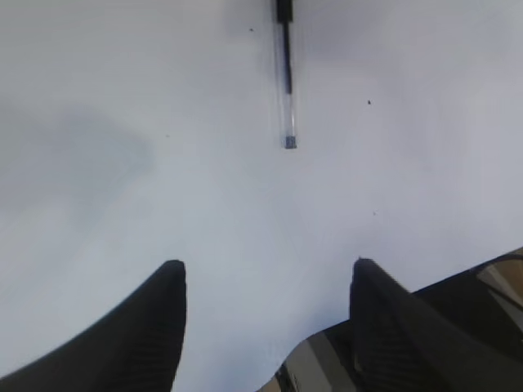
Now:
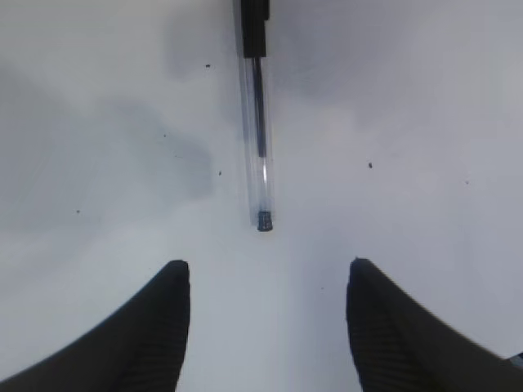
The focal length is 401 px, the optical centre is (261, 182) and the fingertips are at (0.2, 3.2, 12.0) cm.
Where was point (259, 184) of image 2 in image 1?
[287, 115]
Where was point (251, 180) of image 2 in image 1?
[281, 111]
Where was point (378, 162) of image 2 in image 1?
[376, 100]
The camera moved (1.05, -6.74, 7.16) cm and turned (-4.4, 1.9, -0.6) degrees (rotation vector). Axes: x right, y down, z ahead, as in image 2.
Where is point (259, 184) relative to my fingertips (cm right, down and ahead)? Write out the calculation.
In image 1: (287, 115)
Lens distortion: small
With the camera's turn undone = (287, 115) rotated by (4.4, -1.9, 0.6) degrees = (275, 83)
Parallax in y = 83 − 184 = -101 px
Pixels from centre = 83 − 182 = -99 px
Depth = (focal length × move down − pixels from centre × move ahead) ÷ parallax = (401 × (-6.74) − (-99) × 7.16) ÷ (-101) = (-2702.74 − (-708.84)) ÷ (-101) = -1993.9 ÷ (-101) = 19.7 cm
Right of the camera = (x − centre x) × depth ÷ focal length = (259 − 261) × 19.7 ÷ 401 = -0.1 cm
Down from the camera = (y − centre y) × depth ÷ focal length = (184 − 182) × 19.7 ÷ 401 = 0.1 cm
From the fingertips = (right, down, depth) − fingertips = (-0.1, 0.1, 19.7) − (0.2, 3.2, 12.0) = (-0.3, -3.1, 7.7) cm
Is that point where the fingertips would close? no
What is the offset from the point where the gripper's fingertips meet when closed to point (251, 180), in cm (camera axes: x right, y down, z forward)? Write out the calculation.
In image 1: (281, 111)
Lens distortion: small
With the camera's turn undone = (281, 111) rotated by (4.4, -1.9, 0.6) degrees = (269, 79)
Parallax in y = 79 − 180 = -101 px
Pixels from centre = 79 − 182 = -103 px
Depth = (focal length × move down − pixels from centre × move ahead) ÷ parallax = (401 × (-6.74) − (-103) × 7.16) ÷ (-101) = (-2702.74 − (-737.48)) ÷ (-101) = -1965.26 ÷ (-101) = 19.5 cm
Right of the camera = (x − centre x) × depth ÷ focal length = (251 − 261) × 19.5 ÷ 401 = -0.5 cm
Down from the camera = (y − centre y) × depth ÷ focal length = (180 − 182) × 19.5 ÷ 401 = -0.1 cm
From the fingertips = (right, down, depth) − fingertips = (-0.5, -0.1, 19.5) − (0.2, 3.2, 12.0) = (-0.7, -3.3, 7.5) cm
Is that point where the fingertips would close? no
